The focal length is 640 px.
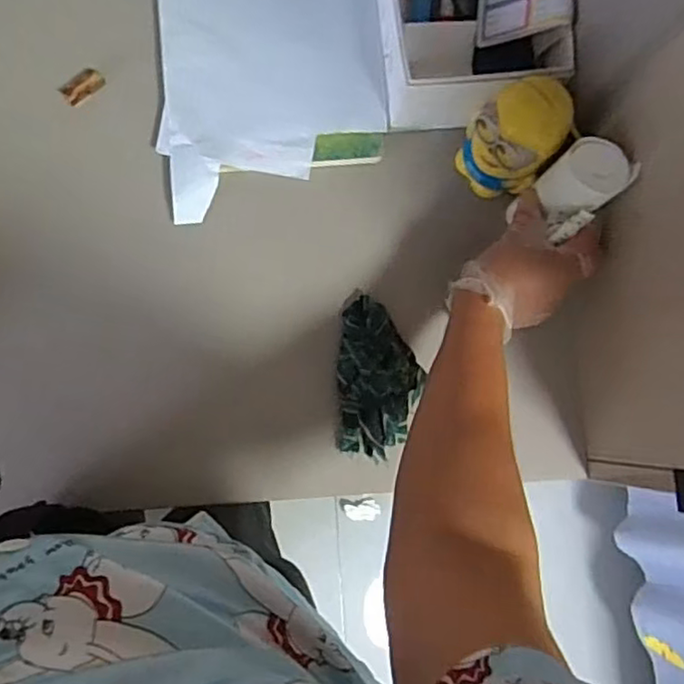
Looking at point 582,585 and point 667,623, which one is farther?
point 582,585

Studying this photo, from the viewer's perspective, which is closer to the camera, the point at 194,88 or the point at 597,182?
the point at 597,182

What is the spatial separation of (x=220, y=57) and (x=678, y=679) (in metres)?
1.33

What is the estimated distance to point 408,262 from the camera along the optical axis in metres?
0.64

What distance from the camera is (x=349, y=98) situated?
0.63 meters

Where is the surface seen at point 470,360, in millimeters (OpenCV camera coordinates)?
(97, 15, 506)

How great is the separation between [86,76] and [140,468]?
0.37 m

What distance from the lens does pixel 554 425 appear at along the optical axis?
0.65 meters

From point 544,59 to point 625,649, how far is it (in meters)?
1.24

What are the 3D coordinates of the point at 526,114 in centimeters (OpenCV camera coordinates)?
(14.8, -18.4, 55.4)

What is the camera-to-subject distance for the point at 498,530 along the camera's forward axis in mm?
403

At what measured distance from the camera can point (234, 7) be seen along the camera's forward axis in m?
0.63

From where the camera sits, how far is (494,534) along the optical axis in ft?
1.31

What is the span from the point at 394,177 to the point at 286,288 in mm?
150

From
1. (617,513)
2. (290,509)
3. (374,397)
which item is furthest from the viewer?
(617,513)

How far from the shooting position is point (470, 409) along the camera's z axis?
0.47m

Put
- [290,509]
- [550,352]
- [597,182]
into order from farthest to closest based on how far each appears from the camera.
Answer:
[290,509] → [550,352] → [597,182]

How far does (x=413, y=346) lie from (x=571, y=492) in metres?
1.06

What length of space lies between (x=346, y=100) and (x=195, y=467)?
380mm

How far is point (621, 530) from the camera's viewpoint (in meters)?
1.38

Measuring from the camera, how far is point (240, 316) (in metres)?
0.61

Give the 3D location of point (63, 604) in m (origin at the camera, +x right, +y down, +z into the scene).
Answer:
(-0.132, 0.125, 0.288)

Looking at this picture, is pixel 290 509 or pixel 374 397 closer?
pixel 374 397
